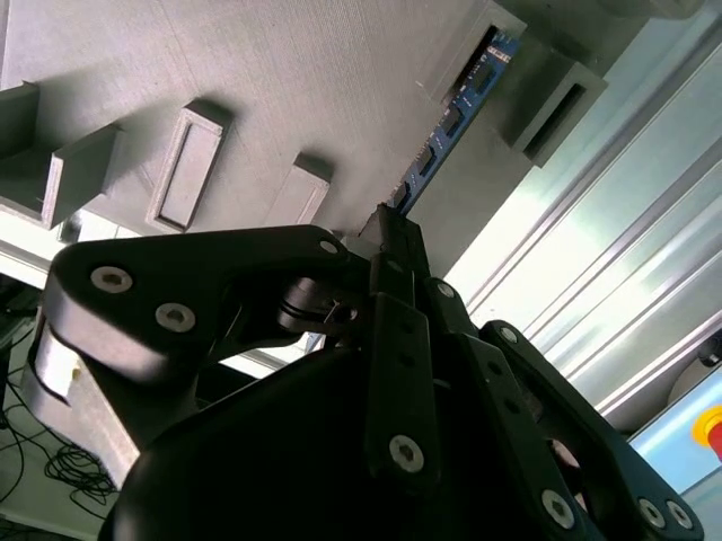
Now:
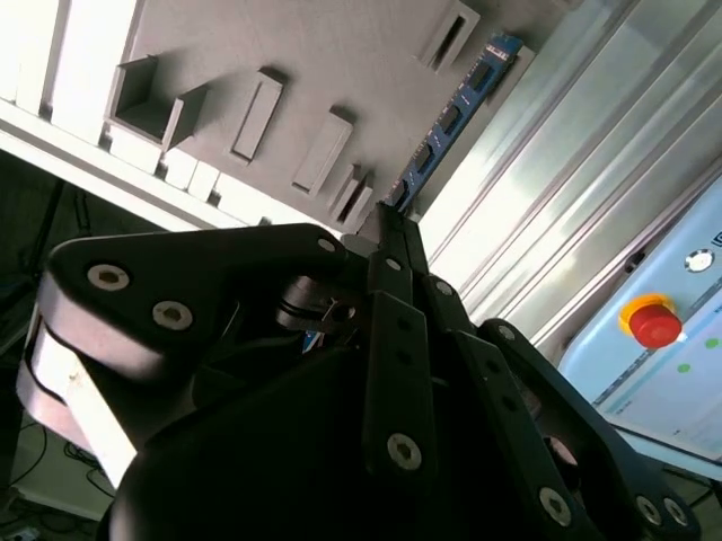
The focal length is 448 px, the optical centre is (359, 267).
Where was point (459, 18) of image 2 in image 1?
[491, 28]
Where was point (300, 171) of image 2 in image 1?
hidden
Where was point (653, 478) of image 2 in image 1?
on the gripper
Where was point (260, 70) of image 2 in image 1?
[189, 105]
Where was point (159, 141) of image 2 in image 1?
[37, 215]
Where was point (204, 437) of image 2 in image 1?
on the gripper
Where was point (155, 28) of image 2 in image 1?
[28, 42]
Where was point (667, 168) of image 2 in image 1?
out of view
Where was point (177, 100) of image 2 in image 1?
[55, 158]
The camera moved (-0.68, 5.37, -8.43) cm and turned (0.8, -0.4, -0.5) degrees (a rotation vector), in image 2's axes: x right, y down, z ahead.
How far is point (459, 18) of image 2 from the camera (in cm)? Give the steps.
In image 1: (491, 28)
Lens distortion: small
Corrected for the turn = (491, 28) rotated by (-0.8, 0.4, 0.5) degrees = (495, 37)
Shift in x = 495 - 459 = 36 px
Pixels from centre = 495 - 359 = 136 px
Depth = (focal length × move right - pixels from centre × move ahead) / shift = (448 × (-0.68) - 136 × (-8.43)) / 36 = (-304.64 - (-1146.48)) / 36 = 841.84 / 36 = 23.4 cm
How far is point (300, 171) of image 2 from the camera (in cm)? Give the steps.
In image 1: hidden, so can't triangulate
Depth by eye ≈ 29.0 cm
